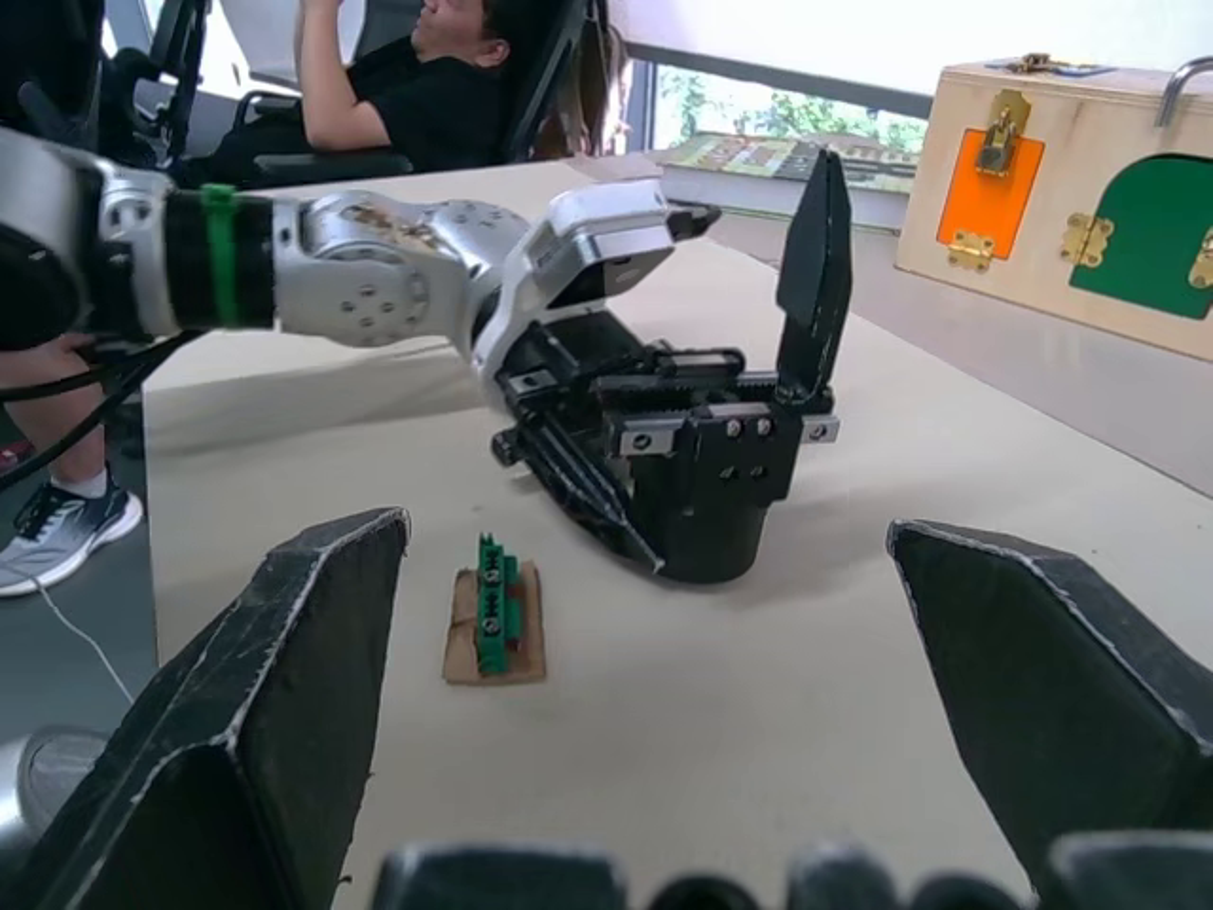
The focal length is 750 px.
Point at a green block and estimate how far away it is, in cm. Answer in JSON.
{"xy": [1157, 203], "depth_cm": 40.4}
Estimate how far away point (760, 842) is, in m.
0.181
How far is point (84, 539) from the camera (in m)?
1.263
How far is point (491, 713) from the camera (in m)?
0.213
